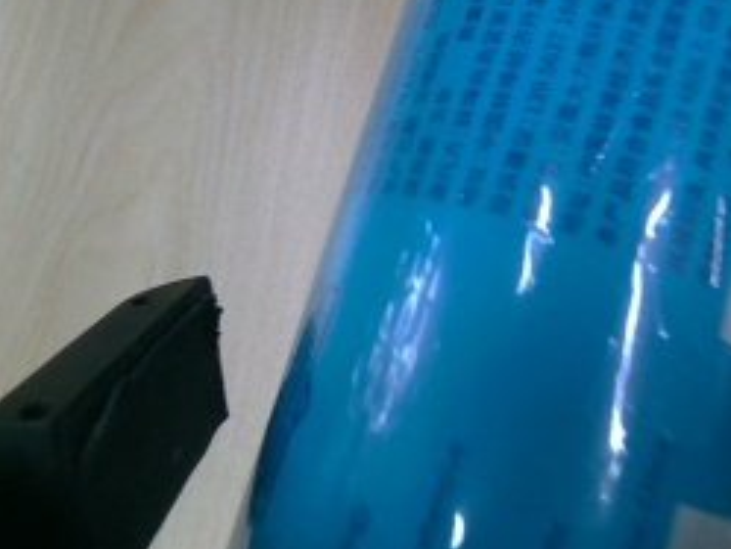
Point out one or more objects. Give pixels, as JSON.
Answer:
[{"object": "tube", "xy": [568, 280]}]

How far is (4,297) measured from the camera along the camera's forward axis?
19.6 cm

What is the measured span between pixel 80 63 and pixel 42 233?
0.053m

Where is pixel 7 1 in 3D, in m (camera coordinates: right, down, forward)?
(-0.109, -0.084, 0.203)

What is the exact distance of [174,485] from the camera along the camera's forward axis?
85 millimetres

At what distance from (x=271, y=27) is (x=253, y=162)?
0.042 metres

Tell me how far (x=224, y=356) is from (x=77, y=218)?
60mm

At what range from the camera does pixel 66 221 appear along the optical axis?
7.71 inches

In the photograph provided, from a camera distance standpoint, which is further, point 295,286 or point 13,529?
point 295,286

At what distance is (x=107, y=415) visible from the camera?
69mm

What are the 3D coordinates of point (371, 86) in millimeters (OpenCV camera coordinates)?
(2, -56, 190)

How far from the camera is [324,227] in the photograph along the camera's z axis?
0.188m

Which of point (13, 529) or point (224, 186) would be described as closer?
point (13, 529)

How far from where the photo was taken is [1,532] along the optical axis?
0.213 feet

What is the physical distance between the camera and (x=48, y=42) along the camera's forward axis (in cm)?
20.1

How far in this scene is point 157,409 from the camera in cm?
7.9

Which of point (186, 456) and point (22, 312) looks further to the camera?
point (22, 312)
